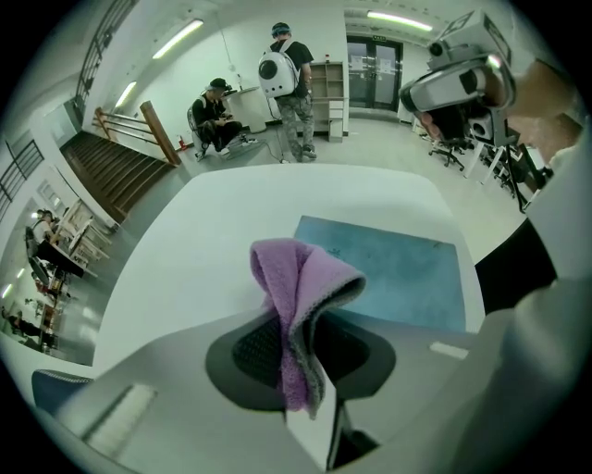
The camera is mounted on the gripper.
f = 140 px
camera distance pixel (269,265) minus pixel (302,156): -1581 millimeters
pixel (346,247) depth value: 156 millimeters
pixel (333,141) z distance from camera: 2009 millimeters
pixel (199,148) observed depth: 1617 millimeters
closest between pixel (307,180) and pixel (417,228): pixel (417,228)
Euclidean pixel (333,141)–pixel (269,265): 2560 millimeters
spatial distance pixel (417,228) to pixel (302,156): 1828 millimeters
